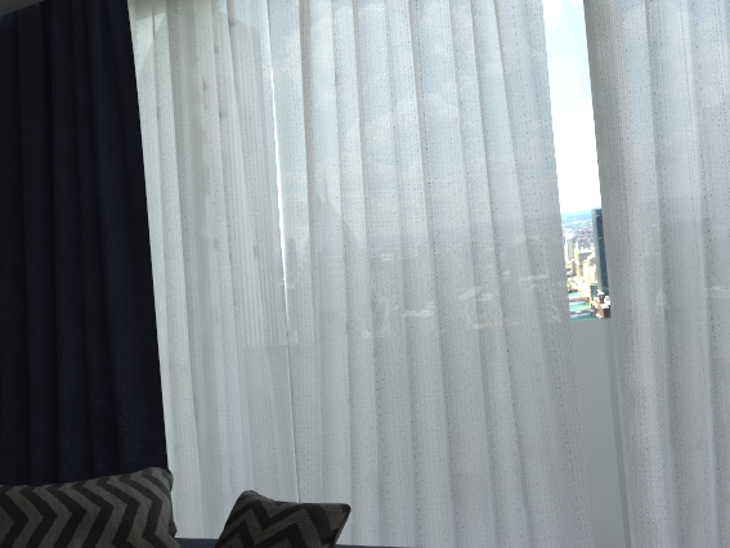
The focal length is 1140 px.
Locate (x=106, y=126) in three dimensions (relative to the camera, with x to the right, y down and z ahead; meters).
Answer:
(-1.01, -0.58, 4.50)

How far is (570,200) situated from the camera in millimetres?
3464

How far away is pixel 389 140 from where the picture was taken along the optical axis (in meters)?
3.79

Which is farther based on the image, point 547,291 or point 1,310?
point 1,310

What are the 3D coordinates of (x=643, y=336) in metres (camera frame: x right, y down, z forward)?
(0.78, 0.18, 3.16)

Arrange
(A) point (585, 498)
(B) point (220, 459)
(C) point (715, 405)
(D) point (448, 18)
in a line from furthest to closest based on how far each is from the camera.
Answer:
(B) point (220, 459), (D) point (448, 18), (A) point (585, 498), (C) point (715, 405)

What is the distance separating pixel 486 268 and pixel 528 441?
551 mm

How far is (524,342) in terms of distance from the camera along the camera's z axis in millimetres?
3442

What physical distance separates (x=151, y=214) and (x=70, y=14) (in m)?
0.93

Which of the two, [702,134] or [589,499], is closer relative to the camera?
[702,134]

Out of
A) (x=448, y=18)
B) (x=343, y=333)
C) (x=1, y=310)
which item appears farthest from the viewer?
(x=1, y=310)

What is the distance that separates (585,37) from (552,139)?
35 cm

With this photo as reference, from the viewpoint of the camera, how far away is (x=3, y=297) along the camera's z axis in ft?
15.8

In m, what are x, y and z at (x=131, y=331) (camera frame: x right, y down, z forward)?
(-0.89, 0.22, 4.42)

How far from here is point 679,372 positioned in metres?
3.04

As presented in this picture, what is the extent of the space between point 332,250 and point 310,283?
17 centimetres

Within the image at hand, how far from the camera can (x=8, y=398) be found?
4784mm

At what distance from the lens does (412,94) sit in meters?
3.75

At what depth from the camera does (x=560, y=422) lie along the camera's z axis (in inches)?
132

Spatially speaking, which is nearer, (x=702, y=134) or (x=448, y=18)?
(x=702, y=134)

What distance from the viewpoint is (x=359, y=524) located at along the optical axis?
3814 millimetres

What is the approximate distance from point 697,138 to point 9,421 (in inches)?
121

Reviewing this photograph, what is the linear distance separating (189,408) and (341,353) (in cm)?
77
